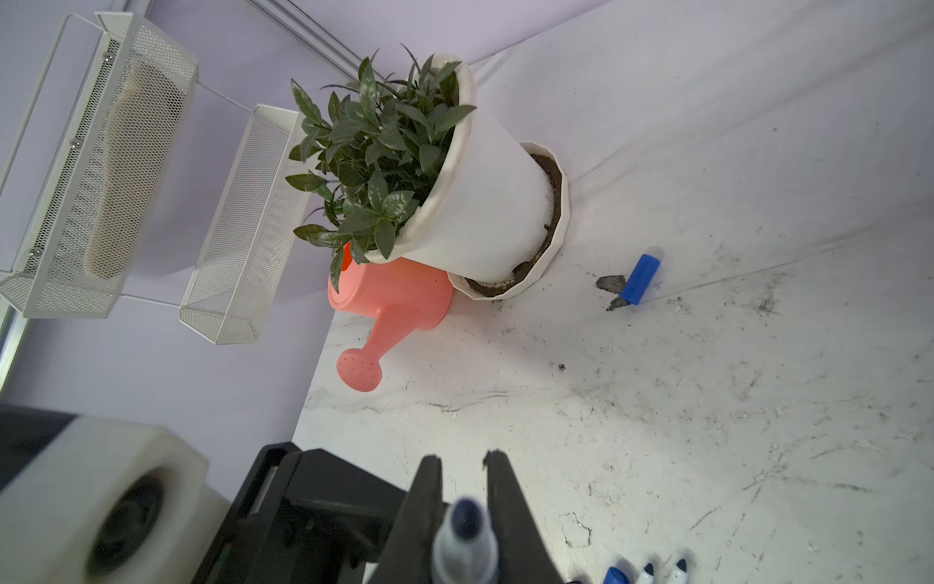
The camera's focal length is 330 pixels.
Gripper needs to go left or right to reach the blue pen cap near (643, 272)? Right.
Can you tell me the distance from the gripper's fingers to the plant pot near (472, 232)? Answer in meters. 0.186 m.
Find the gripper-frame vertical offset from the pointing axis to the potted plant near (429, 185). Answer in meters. Up: 0.044 m.
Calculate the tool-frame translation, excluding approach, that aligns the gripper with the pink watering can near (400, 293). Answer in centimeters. Left: 6.8 cm and down: 7.6 cm.
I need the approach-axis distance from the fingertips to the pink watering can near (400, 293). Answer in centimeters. 24.8 cm.
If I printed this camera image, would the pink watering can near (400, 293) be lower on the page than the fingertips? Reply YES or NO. NO.
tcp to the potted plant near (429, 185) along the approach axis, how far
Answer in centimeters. 17.2 cm.
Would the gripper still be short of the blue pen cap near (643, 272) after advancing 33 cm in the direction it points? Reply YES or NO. NO.
